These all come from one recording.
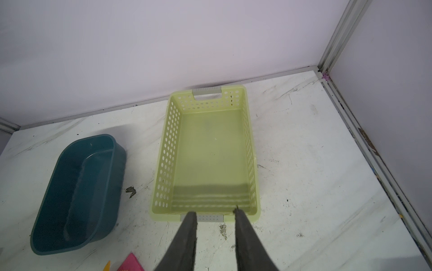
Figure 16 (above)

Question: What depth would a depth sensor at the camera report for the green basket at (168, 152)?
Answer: 37.7 cm

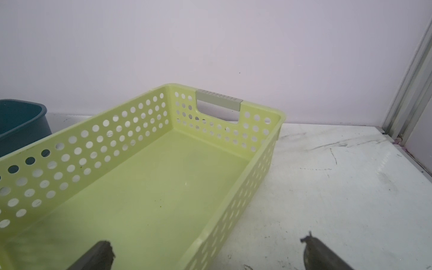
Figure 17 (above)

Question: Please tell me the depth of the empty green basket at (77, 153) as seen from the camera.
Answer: 24.5 cm

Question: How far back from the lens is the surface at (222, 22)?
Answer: 35.4 cm

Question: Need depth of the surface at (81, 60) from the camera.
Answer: 40.9 cm

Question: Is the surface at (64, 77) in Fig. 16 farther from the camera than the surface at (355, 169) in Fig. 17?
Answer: yes

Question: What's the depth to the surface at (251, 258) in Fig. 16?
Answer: 6.0 cm

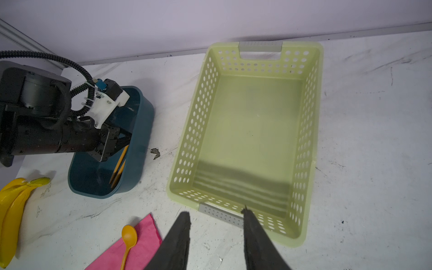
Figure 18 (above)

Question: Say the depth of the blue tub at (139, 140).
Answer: 35.5 cm

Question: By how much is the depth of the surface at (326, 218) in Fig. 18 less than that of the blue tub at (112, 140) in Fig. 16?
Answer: 15.6 cm

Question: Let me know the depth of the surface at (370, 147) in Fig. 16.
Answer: 39.9 cm

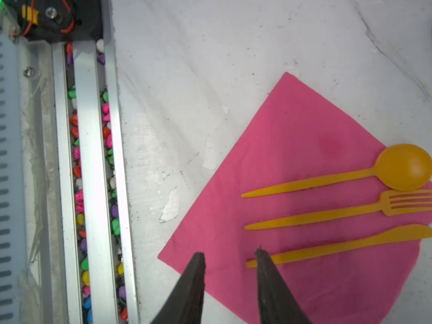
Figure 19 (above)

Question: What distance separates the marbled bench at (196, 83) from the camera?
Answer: 18.0 cm

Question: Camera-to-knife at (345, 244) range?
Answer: 16.4 cm

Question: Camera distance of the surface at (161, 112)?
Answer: 17.9 cm

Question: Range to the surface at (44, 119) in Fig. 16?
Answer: 59.2 cm

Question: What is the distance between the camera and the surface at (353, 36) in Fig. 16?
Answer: 40.9 cm

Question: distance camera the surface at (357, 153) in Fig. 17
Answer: 32.6 cm

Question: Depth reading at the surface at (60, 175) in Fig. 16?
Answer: 39.5 cm

